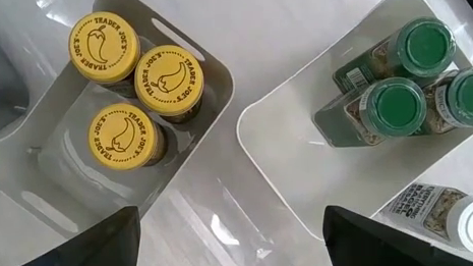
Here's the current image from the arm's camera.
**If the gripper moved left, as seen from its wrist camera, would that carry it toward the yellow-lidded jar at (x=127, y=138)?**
Yes

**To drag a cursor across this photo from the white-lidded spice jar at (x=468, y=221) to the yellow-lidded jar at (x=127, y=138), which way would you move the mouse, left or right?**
Left

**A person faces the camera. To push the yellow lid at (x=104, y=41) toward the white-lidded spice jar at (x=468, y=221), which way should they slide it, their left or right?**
Left

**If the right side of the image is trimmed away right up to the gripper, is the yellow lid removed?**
No

